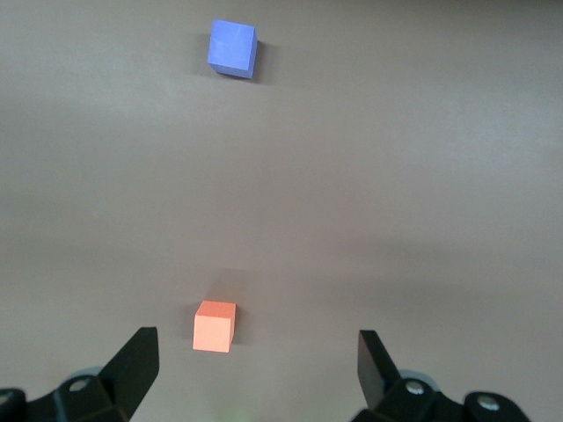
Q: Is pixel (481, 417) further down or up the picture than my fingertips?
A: Pixel (481, 417) is further down in the picture.
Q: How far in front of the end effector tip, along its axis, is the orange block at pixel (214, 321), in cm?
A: 38.9 centimeters or so.
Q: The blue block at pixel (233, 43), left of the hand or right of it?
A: Left, judging by the image.
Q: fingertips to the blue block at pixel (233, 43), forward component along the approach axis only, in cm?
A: Roughly 35.5 centimeters ahead of the tips.
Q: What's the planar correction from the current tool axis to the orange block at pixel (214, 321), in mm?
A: You'd move 102 millimeters left and 169 millimeters down.
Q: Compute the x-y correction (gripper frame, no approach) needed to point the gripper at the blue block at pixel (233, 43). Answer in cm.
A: Go 5.8 centimeters left and 26.3 centimeters up.
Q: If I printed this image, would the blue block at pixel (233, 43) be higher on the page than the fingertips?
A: Yes.
